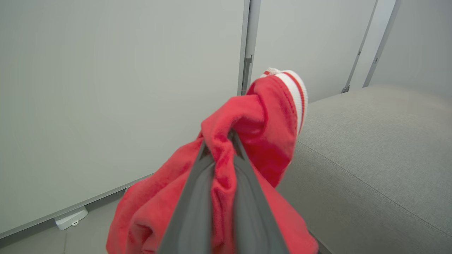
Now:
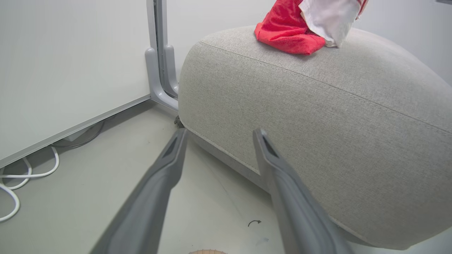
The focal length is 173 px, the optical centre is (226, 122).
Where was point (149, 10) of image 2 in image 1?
[239, 91]
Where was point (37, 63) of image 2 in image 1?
[178, 125]
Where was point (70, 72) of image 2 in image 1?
[191, 129]
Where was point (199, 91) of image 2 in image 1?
hidden
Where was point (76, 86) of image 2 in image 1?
[191, 137]
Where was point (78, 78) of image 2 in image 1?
[194, 132]
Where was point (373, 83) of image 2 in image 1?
[387, 179]
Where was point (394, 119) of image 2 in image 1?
[396, 209]
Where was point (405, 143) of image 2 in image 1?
[402, 229]
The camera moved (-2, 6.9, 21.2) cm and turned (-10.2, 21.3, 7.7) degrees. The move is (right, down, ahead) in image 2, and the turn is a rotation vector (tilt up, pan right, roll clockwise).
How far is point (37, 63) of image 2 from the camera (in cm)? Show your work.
Same point in image 1: (178, 125)
Lens distortion: too large to triangulate
Depth ≈ 34.0 cm
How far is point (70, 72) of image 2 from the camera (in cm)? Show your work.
Same point in image 1: (191, 129)
Lens distortion: too large to triangulate
Depth ≈ 40.0 cm
